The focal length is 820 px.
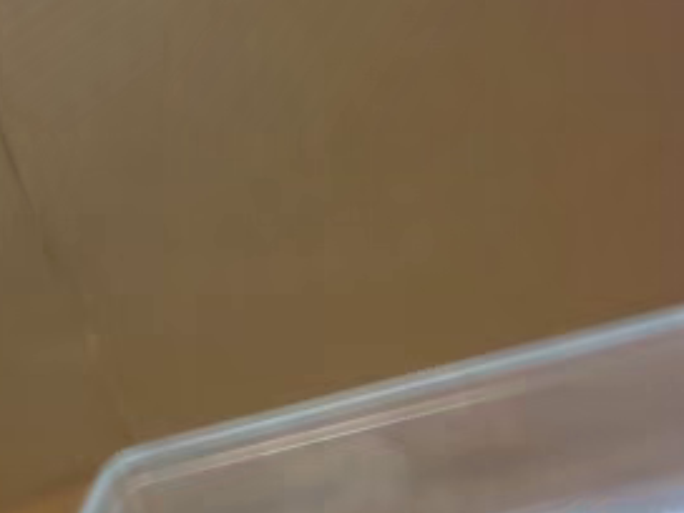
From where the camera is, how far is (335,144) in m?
0.60

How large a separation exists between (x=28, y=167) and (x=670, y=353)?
423 mm

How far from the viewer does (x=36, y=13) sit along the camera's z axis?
21.39 inches

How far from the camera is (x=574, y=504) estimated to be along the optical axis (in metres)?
0.46

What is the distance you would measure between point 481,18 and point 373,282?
7.84 inches

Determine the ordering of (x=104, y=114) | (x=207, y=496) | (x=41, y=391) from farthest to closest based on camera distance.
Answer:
(x=41, y=391) > (x=104, y=114) > (x=207, y=496)

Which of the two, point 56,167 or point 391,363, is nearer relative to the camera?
point 56,167

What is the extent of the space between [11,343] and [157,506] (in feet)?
0.82

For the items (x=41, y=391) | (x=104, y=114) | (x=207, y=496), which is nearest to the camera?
(x=207, y=496)

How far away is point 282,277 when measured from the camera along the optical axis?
62.3cm

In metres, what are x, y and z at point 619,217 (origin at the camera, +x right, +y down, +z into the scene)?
(0.192, -0.028, 0.641)

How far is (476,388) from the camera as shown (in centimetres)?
43.4

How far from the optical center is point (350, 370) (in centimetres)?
65.2

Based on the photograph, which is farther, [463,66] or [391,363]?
[391,363]

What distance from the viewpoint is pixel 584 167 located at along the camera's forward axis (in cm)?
62.6

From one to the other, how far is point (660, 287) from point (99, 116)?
428 mm

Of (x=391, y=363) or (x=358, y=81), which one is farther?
(x=391, y=363)

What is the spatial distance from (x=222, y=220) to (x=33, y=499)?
0.29 meters

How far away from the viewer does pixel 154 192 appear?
23.29 inches

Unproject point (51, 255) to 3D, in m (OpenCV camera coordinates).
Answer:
(-0.221, -0.001, 0.595)

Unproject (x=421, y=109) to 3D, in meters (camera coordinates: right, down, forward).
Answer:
(0.052, -0.103, 0.599)

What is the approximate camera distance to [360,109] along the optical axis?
23.38 inches

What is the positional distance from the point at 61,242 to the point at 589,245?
1.273 ft
